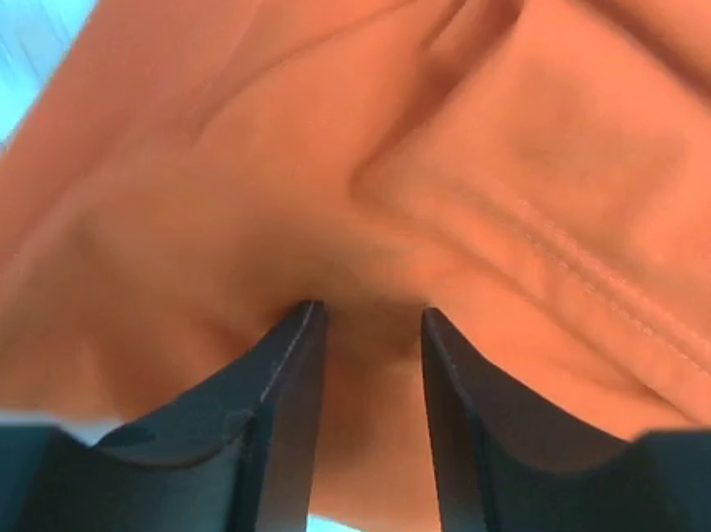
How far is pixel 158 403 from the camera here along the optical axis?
148mm

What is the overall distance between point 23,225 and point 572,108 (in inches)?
4.66

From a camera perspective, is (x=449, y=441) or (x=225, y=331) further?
(x=225, y=331)

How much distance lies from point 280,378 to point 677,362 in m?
0.112

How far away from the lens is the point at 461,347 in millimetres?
113

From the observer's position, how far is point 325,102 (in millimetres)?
131

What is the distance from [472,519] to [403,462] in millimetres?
95

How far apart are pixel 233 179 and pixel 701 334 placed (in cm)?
12.1

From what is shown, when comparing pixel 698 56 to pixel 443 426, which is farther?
pixel 698 56

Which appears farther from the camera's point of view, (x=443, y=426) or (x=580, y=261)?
(x=580, y=261)

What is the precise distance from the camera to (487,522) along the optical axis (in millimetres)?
61

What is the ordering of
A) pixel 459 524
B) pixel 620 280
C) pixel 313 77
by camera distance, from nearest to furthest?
pixel 459 524 → pixel 313 77 → pixel 620 280

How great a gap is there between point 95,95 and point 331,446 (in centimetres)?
9.5

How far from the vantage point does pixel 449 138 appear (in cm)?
13.6

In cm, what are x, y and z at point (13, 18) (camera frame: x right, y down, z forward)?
(-6.8, -5.0, 12.8)

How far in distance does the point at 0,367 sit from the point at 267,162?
0.072 m

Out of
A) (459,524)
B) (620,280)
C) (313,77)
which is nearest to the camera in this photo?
(459,524)

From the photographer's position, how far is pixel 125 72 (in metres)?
0.127

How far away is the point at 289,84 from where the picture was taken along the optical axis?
0.128m

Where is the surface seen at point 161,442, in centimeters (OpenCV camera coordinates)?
(-2.2, 2.0, 7.3)

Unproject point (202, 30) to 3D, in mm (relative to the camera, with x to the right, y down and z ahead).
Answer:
(-30, -46, 124)

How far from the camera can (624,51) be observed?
137 mm

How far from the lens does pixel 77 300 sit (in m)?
0.138
